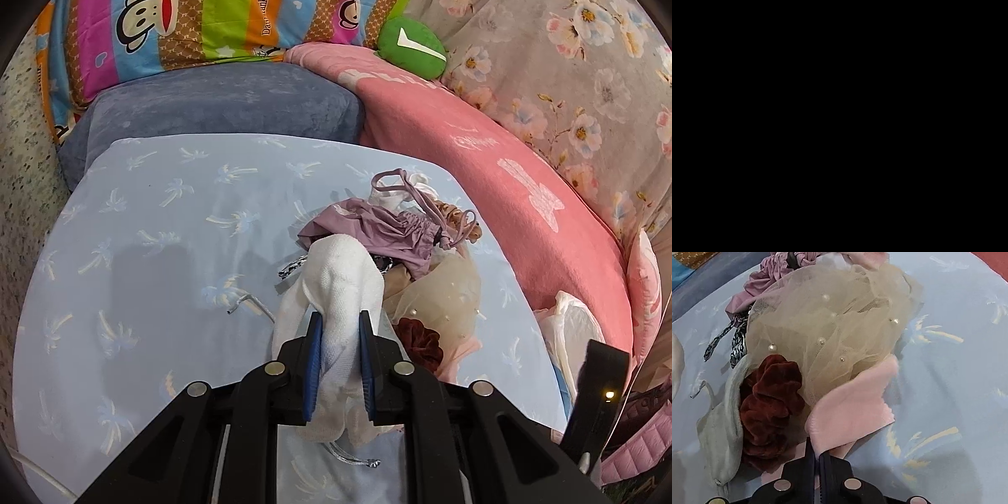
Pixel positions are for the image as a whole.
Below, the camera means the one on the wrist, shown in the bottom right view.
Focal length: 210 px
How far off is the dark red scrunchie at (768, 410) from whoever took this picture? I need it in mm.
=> 108 millimetres
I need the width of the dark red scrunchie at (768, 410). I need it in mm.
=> 36 millimetres
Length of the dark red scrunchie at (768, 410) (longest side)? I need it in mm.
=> 70 millimetres
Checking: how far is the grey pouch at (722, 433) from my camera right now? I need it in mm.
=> 125 millimetres
